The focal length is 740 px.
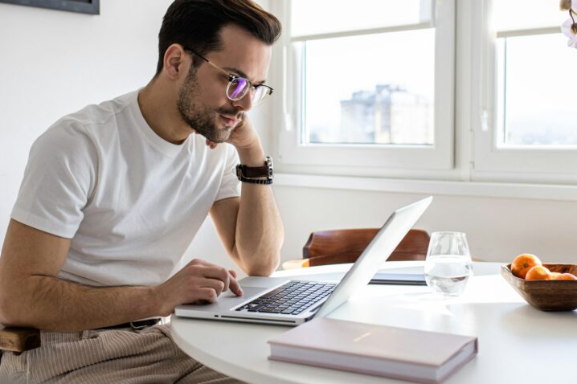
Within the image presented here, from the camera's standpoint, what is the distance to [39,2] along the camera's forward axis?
2412mm

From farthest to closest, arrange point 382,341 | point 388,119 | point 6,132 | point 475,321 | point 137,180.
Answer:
point 388,119
point 6,132
point 137,180
point 475,321
point 382,341

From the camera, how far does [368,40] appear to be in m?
2.99

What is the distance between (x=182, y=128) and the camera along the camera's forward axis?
1774 mm

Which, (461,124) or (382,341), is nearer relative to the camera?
(382,341)

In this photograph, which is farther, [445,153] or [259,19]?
[445,153]

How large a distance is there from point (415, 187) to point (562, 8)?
1362mm

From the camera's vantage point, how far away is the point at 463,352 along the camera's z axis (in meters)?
1.02

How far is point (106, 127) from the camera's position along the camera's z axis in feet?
5.41

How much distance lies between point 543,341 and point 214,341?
52 cm

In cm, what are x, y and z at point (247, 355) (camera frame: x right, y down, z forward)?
(-6, 24, 109)

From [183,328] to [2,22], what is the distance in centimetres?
152

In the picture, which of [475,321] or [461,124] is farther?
[461,124]

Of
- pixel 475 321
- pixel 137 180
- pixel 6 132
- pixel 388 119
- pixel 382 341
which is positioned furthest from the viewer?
pixel 388 119

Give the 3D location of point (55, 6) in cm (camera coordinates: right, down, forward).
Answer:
(-78, -62, 245)

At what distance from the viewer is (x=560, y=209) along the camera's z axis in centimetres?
237

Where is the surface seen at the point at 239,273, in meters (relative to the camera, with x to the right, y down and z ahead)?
(-0.20, 0.34, 3.09)

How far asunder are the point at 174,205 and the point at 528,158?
4.37 feet

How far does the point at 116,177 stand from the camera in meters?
1.63

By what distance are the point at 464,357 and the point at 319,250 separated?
4.67 feet

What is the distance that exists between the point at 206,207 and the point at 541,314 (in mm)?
871

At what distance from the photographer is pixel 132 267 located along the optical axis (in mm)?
1676

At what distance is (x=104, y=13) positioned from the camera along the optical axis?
2641 mm
